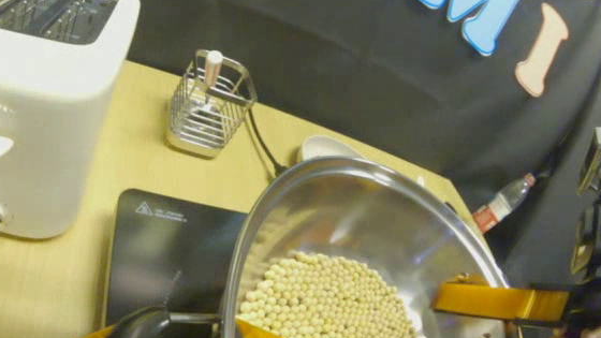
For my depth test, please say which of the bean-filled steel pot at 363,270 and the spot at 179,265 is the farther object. the bean-filled steel pot at 363,270
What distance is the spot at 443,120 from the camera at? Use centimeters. around 83.7cm
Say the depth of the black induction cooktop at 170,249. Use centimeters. around 23.6cm
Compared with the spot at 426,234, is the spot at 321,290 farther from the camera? no
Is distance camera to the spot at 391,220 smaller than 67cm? yes
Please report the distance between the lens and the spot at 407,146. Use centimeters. around 85.5cm
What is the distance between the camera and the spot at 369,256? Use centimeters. around 29.2cm
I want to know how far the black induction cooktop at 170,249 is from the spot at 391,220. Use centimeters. around 18.4cm
